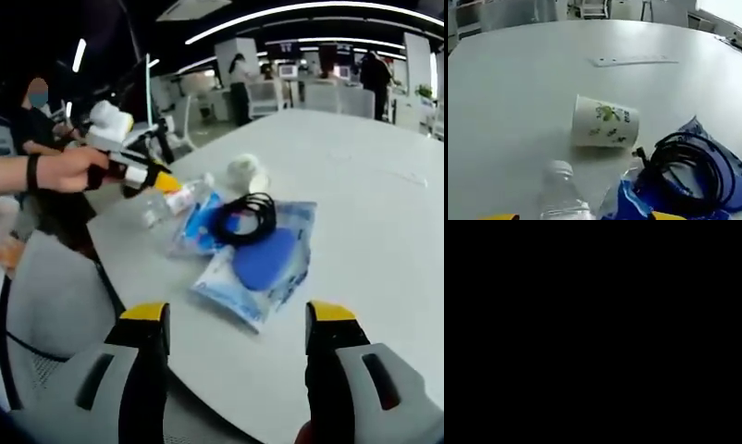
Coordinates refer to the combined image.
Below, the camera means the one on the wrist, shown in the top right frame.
Can the hand, opened 11 centimetres, get around the paper cup at (x=604, y=120)? Return a boolean.
True
Tell me which of the paper cup at (x=604, y=120) and the white table at (x=513, y=98) sits nearer to the lens.
The paper cup.
Determine the length of the paper cup at (x=604, y=120). Use cm. Round it. Don't use digits.
Eight centimetres.
How far does the white table at (x=513, y=98) sit from the paper cup at (x=604, y=120) (cm)? Round it. Don't use digits.
Twenty centimetres.
